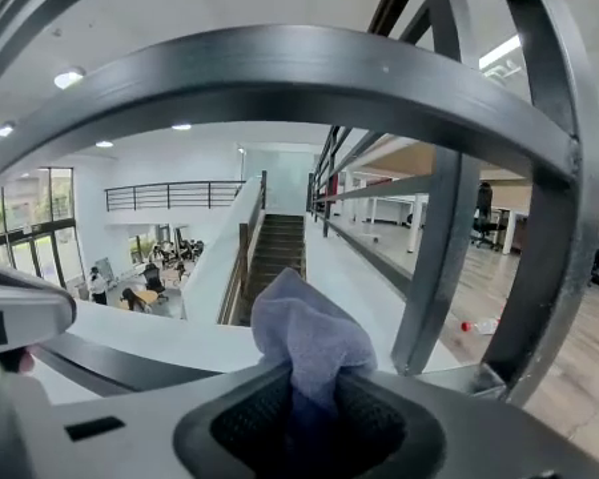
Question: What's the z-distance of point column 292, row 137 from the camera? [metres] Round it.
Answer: 6.1

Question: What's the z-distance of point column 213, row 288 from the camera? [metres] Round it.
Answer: 2.9

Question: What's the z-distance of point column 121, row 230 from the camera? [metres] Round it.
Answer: 7.4

